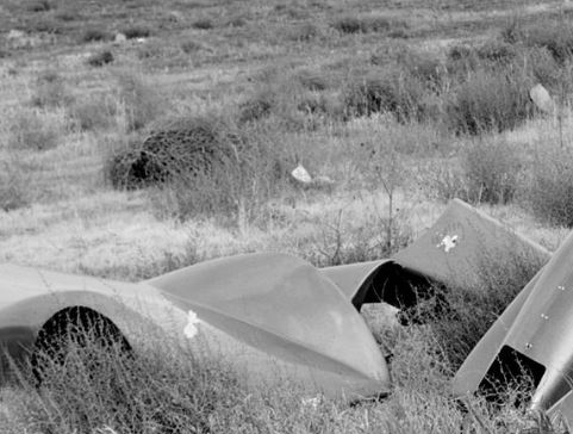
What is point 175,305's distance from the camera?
4.77 m

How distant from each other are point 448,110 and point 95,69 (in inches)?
200

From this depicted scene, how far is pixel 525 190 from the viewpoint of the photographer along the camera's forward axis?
745cm

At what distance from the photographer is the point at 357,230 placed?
6.84 m

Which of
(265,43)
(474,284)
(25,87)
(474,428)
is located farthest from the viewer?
(265,43)

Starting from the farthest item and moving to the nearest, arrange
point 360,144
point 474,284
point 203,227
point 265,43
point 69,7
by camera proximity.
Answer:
point 69,7 → point 265,43 → point 360,144 → point 203,227 → point 474,284

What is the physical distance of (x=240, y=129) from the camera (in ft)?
29.1

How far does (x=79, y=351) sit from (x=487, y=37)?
36.5 ft

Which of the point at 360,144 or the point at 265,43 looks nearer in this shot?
the point at 360,144

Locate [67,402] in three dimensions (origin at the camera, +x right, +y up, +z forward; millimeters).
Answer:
(-701, -592, 4099)

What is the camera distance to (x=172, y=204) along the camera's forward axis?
7624 mm

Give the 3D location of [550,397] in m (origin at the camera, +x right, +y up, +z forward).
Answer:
(0.84, -0.57, 4.10)

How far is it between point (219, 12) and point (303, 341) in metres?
14.5

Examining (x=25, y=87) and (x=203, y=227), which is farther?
(x=25, y=87)

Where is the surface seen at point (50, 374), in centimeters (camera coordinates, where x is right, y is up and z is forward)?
(-77, -52, 419)

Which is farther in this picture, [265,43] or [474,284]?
[265,43]

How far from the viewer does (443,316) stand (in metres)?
5.04

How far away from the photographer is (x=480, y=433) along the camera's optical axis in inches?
142

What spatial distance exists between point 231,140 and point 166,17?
33.4 feet

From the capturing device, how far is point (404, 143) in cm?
898

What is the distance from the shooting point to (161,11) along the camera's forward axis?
62.6 feet

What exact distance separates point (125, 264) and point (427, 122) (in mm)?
3943

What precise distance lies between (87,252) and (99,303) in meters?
2.36
